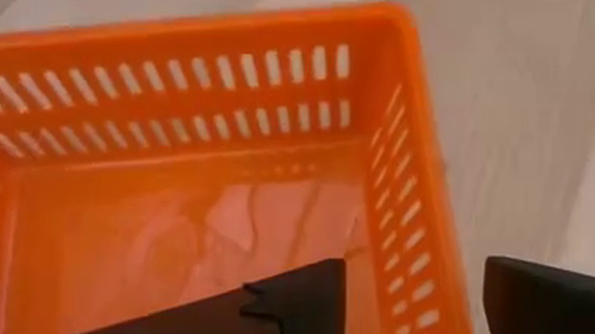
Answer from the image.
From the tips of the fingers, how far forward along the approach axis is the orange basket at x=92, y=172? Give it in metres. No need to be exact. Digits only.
0.08
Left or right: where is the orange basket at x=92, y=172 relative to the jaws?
left
